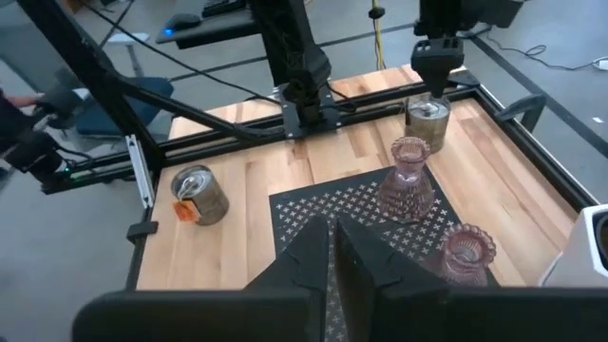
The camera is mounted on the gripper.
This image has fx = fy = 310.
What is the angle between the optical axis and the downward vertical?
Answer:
Roughly 42°.
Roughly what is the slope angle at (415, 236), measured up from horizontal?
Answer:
Roughly 1°.
